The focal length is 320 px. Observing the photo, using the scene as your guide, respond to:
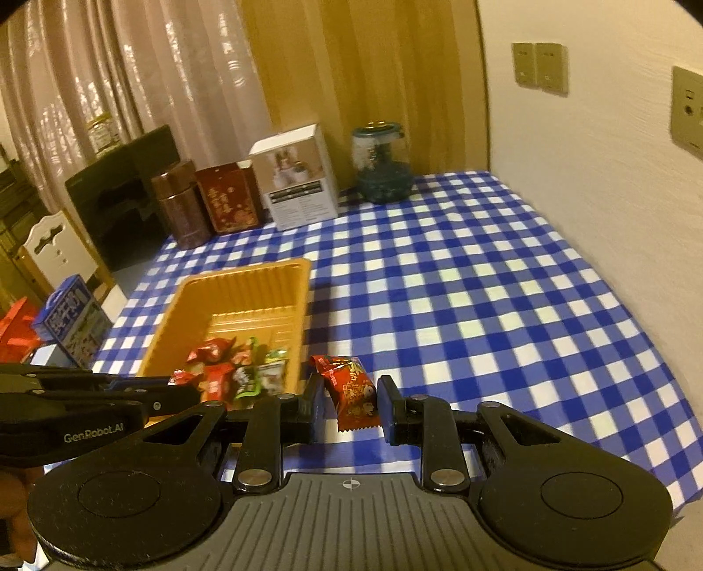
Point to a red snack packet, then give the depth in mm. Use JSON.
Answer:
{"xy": [353, 391], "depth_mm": 140}

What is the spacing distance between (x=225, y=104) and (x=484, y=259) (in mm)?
1488

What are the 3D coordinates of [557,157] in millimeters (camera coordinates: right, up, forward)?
(362, 256, 448)

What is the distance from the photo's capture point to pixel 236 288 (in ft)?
1.60

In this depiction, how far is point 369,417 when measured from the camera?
0.14m

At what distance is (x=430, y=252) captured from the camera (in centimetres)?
52.5

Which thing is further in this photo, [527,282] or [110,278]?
[110,278]

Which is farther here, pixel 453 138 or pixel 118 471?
pixel 453 138

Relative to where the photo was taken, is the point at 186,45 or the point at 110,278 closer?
the point at 186,45

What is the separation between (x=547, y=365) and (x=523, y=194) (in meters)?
0.45

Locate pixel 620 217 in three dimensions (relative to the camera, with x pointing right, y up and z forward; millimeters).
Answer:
(375, 121, 329)

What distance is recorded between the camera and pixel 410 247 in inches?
21.61

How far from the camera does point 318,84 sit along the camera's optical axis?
23.69 inches

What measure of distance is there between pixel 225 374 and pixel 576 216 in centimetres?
58.1

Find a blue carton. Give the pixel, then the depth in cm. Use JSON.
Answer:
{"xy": [72, 326], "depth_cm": 74.5}

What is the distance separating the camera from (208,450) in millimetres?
67

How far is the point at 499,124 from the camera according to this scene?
62.3 centimetres

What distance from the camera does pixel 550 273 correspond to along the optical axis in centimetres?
43.2

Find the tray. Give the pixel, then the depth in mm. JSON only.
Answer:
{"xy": [304, 284], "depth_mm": 427}

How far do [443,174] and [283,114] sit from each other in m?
0.41
